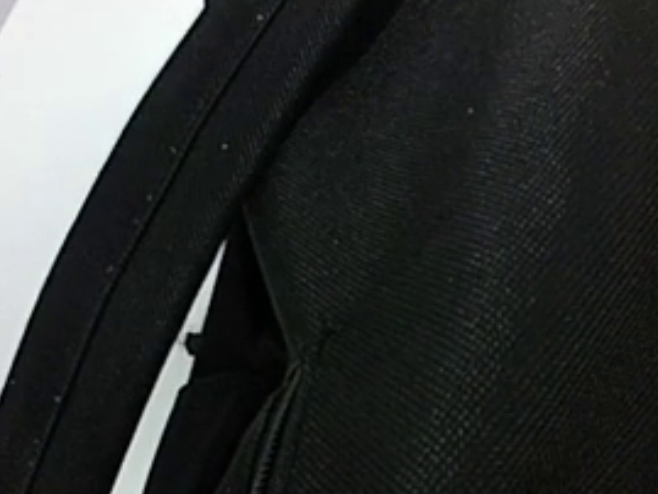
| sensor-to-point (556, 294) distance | 0.158 m |
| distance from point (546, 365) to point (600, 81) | 0.066 m |
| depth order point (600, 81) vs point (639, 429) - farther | point (600, 81) |
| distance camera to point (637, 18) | 0.182 m |
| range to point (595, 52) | 0.179 m |
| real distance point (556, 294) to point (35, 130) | 0.375 m |
